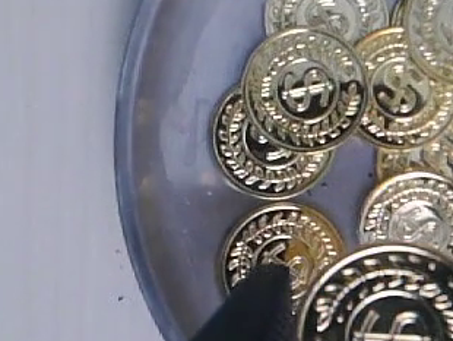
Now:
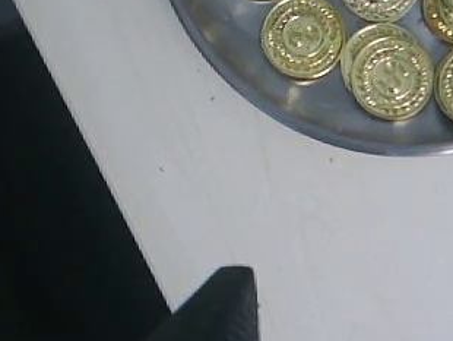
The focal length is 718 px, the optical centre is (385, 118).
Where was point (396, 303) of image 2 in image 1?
out of view
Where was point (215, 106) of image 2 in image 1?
[119, 309]
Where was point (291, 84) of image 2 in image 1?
hidden
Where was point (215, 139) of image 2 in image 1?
out of view
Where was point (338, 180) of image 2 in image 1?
out of view
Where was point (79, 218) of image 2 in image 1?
out of view
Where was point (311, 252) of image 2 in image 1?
out of view
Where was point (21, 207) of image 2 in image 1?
out of view
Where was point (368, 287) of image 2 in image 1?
out of view
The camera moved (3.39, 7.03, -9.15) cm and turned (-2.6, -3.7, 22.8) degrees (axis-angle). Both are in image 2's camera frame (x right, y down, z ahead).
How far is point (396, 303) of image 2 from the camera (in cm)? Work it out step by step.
In image 1: out of view, so can't triangulate
Depth ≈ 30.3 cm
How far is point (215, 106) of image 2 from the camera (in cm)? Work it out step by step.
In image 1: (119, 309)
Lens distortion: small
With the camera's turn undone = (119, 309) rotated by (2.6, 3.7, -22.8) degrees = (257, 348)
Parallax in y = 348 - 106 = 242 px
Pixels from centre = 348 - 118 = 230 px
Depth = (focal length × move down - pixels from centre × move ahead) / parallax = (718 × 7.03 - 230 × (-9.15)) / 242 = (5047.54 - (-2104.5)) / 242 = 7152.04 / 242 = 29.6 cm
